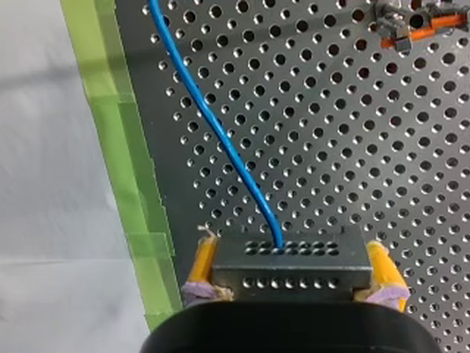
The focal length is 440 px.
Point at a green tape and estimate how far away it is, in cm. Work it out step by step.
Location: (116, 121)
Edge pixels: (106, 164), (148, 154)
Size in the image = sqrt((148 - 106)^2 + (164 - 154)^2) = 43 px
Real size: about 3.9 cm
Depth = focal length * real size / size in the image = 440 * 3.9 / 43 = 39.9 cm
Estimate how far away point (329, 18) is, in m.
0.32
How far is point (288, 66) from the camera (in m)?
0.33
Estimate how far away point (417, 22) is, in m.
0.20
